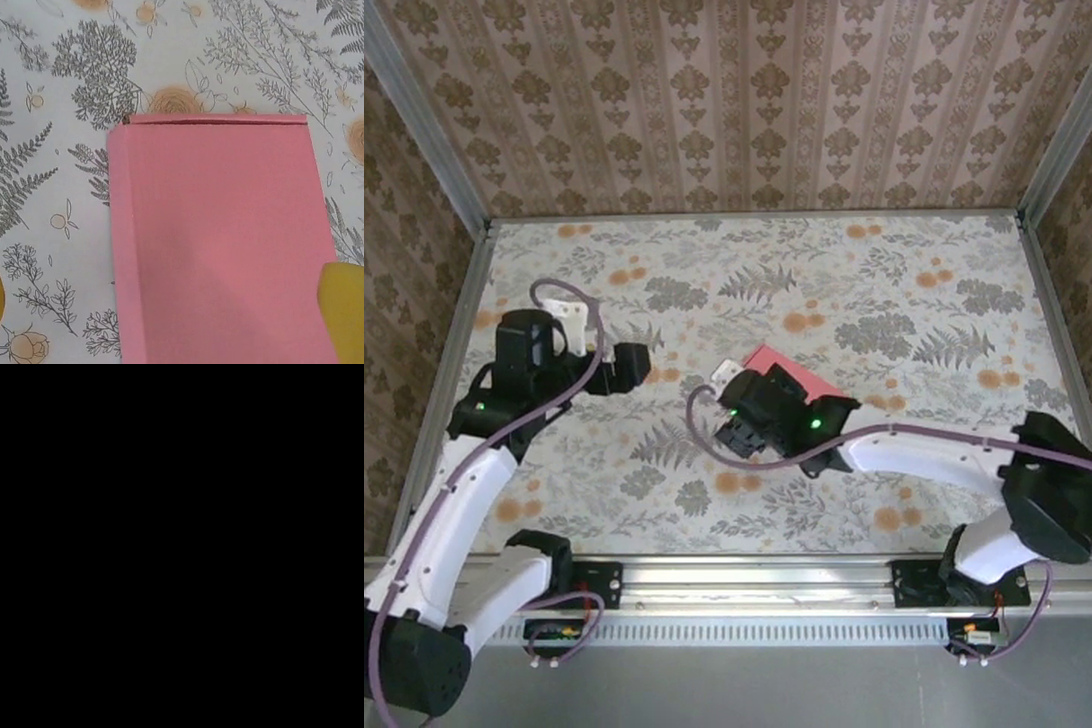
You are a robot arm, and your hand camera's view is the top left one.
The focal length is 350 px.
How far ahead of the fingertips is the folded paper box @ <218, 230>, measured along the gripper's pointing direction? (in inches) Round it. Leave out the unit.
3
Which side would I find the folded paper box @ <218, 230> on relative to my fingers, left or right?
right
